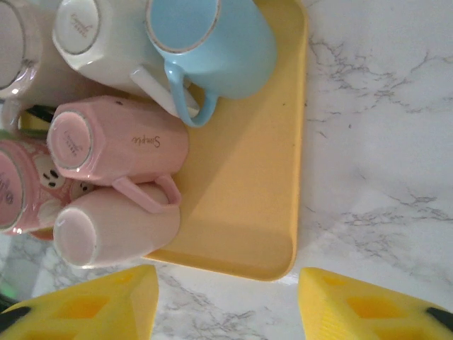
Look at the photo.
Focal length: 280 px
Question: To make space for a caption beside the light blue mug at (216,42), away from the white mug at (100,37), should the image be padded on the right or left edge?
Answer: right

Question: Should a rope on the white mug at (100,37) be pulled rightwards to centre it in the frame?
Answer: yes

